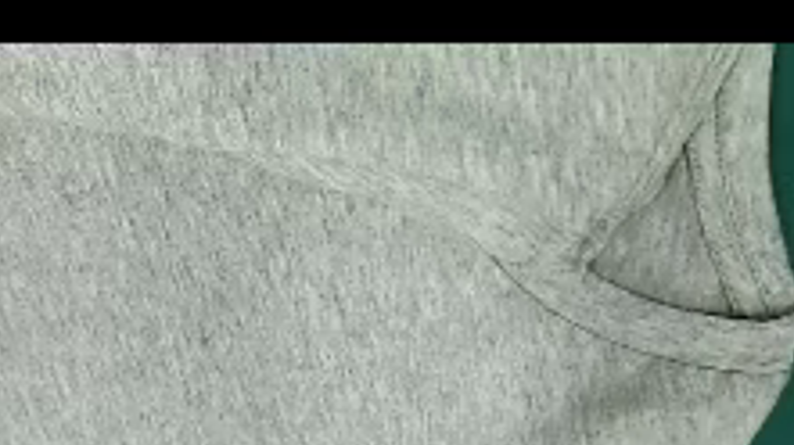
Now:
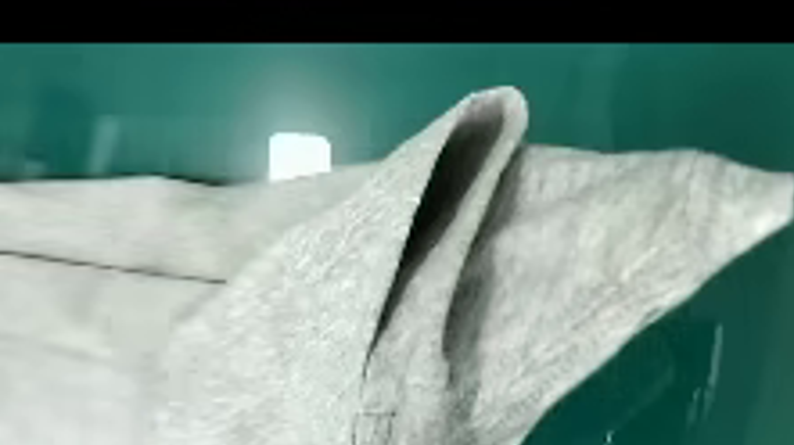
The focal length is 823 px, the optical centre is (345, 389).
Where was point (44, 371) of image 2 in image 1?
out of view
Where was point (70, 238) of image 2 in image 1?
out of view
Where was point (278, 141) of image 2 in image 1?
out of view
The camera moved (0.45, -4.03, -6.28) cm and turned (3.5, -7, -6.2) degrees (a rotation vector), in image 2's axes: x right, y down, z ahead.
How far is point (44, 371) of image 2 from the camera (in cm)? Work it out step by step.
Match in image 1: out of view, so can't triangulate
Depth ≈ 32.2 cm
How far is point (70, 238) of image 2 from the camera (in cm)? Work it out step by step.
Match in image 1: out of view, so can't triangulate
Depth ≈ 31.7 cm
